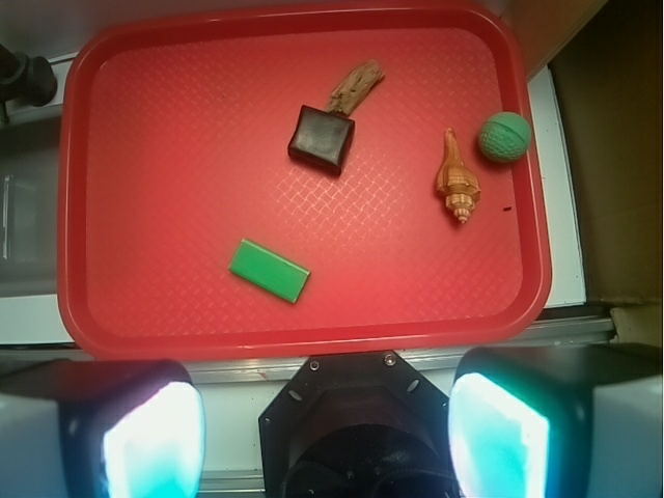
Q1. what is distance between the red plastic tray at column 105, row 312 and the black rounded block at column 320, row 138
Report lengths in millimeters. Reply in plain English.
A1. Straight-line distance, the red plastic tray at column 105, row 312 to the black rounded block at column 320, row 138: 237 mm.

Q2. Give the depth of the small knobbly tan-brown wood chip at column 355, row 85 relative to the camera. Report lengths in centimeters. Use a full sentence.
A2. The depth of the small knobbly tan-brown wood chip at column 355, row 85 is 29.1 cm.

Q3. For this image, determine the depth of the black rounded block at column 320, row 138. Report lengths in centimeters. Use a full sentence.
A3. The black rounded block at column 320, row 138 is at a depth of 28.1 cm.

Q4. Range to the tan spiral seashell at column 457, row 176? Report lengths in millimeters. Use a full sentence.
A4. The tan spiral seashell at column 457, row 176 is at a depth of 270 mm.

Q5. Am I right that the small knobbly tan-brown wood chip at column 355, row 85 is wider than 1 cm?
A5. Yes

